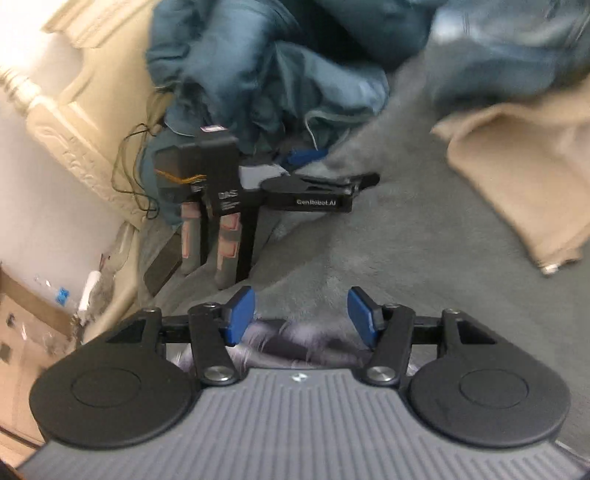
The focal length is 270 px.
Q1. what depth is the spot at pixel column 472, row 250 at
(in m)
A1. The camera is 0.185 m from the spot at pixel column 472, row 250.

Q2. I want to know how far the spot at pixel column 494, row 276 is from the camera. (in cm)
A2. Estimated at 16.5 cm.

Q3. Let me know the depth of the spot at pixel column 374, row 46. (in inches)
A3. The camera is 13.8 in from the spot at pixel column 374, row 46.

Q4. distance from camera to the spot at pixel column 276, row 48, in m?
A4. 0.362 m from the camera.

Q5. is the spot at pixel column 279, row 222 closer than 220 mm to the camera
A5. nope

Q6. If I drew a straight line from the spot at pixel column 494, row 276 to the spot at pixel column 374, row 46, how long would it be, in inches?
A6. My estimate is 15.5 in.

